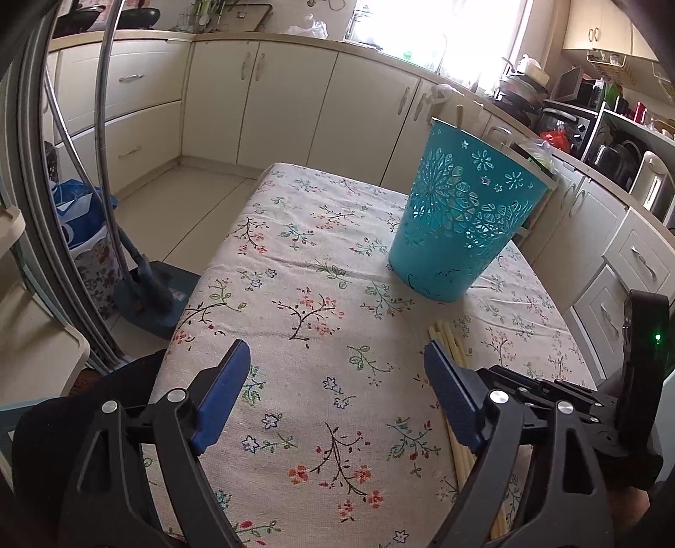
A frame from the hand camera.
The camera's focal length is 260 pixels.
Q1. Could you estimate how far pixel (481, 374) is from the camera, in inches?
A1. 6.9in.

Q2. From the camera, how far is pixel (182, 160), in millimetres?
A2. 1188mm.

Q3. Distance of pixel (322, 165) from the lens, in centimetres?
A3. 117.3cm.

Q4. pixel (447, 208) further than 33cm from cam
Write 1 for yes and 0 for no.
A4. 0

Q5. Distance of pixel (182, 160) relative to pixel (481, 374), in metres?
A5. 1.592m.

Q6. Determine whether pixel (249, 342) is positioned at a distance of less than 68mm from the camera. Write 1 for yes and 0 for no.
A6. 0

